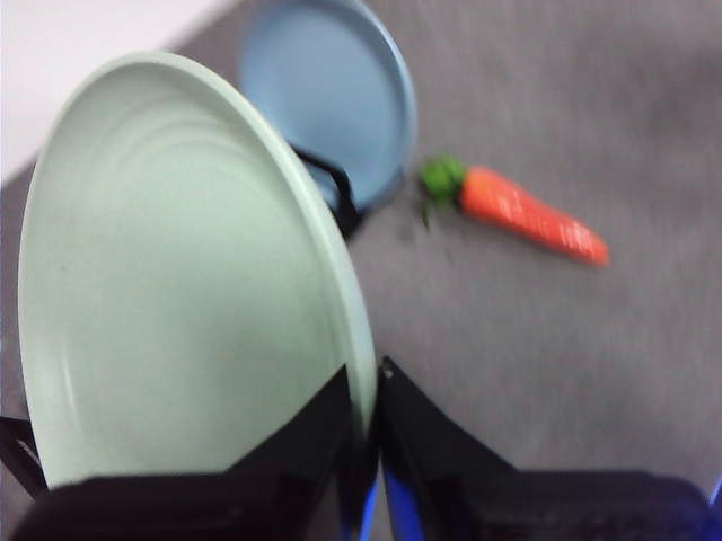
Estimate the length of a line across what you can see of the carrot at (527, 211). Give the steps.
Real span ≈ 18.8 cm
Edge pixels: (422, 171), (601, 239)
Span in pixels = √((601 - 422)² + (239 - 171)²) = 191 px
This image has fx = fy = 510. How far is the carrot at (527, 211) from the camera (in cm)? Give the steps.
Depth = focal length × real span / span in pixels = 510 × 18.8 / 191 = 50.2 cm
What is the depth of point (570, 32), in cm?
63.3
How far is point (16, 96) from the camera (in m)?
0.631
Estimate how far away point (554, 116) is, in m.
0.566
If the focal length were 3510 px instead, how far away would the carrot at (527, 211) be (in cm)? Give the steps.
Depth = focal length × real span / span in pixels = 3510 × 18.8 / 191 = 345.5 cm
